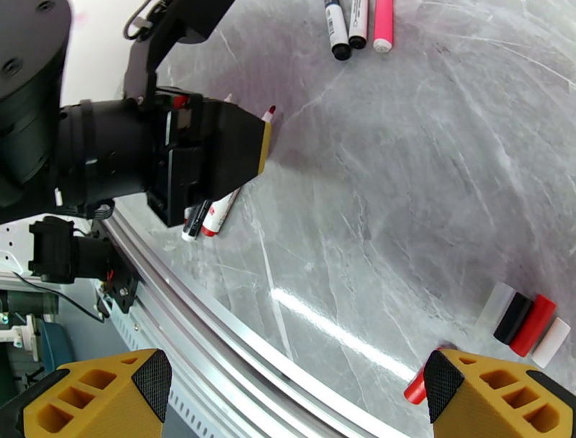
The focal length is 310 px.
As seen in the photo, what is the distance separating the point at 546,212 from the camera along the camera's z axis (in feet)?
0.467

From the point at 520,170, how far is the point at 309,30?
227mm

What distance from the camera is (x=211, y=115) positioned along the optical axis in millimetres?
153

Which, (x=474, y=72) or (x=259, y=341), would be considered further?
(x=259, y=341)

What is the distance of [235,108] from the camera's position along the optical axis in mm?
160

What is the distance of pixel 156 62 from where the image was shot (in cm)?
12.8

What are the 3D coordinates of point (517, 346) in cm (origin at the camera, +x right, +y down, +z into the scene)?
(13.4, 7.6, 13.1)

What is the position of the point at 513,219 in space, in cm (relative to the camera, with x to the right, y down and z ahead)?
(13.9, 0.0, 15.5)

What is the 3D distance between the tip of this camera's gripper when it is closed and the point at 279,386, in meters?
0.169

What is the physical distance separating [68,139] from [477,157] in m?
0.237

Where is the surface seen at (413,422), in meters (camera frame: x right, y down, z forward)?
(0.085, 0.146, 0.169)

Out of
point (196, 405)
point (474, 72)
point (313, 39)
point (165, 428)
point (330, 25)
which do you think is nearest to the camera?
point (474, 72)

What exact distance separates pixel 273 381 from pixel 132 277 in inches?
9.09

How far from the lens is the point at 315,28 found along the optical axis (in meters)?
0.253

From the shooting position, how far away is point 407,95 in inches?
7.94

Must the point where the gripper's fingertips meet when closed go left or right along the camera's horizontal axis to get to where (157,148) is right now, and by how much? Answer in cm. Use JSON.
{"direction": "left", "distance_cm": 7.4}

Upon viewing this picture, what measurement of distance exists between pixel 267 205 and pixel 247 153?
0.265 ft

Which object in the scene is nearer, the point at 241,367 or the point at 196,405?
the point at 241,367

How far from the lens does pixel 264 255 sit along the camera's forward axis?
252 mm

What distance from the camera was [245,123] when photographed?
0.171 metres

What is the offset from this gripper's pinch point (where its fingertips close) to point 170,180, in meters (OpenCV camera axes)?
(-0.064, -0.068, 0.050)

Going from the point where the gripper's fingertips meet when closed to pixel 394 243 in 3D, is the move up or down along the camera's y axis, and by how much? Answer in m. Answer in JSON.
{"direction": "up", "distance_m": 0.033}

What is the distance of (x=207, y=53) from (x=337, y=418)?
0.424 metres

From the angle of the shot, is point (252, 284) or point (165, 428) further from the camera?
point (165, 428)

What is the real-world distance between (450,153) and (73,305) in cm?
71.0

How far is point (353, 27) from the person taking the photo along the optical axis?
21.4 centimetres

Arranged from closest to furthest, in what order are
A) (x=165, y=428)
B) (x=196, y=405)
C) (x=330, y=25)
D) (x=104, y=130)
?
(x=104, y=130), (x=330, y=25), (x=196, y=405), (x=165, y=428)
